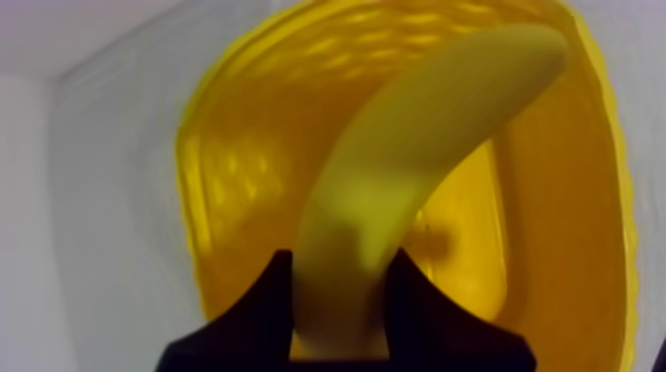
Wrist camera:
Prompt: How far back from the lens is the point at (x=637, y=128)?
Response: 0.205 meters

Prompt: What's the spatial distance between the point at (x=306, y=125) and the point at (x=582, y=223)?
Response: 0.196 meters

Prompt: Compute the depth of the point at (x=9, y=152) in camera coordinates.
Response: 0.365 meters

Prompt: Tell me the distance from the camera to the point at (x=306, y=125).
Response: 0.238 meters

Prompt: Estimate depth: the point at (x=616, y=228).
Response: 0.209 meters

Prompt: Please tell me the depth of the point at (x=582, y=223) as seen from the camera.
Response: 0.219 meters

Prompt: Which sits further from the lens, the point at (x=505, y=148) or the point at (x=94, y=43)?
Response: the point at (x=94, y=43)

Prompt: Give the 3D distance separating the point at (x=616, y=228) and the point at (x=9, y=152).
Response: 0.639 meters

